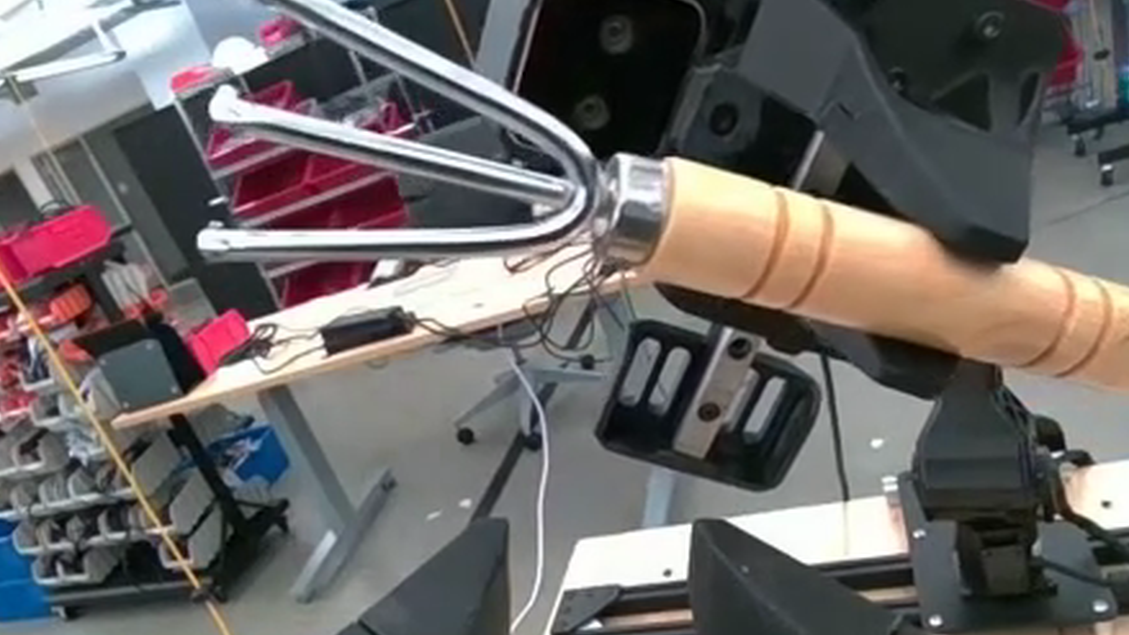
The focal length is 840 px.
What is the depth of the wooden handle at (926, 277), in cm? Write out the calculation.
Physical span ≈ 1.5 cm
Endpoints: (911, 340), (935, 240)
Span in the image = sqrt((935 - 911)^2 + (340 - 240)^2) = 103 px
Depth = focal length * physical span / span in the image = 840 * 1.5 / 103 = 12.2 cm
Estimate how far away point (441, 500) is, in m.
3.056
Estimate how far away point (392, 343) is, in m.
2.180
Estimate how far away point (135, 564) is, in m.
3.093
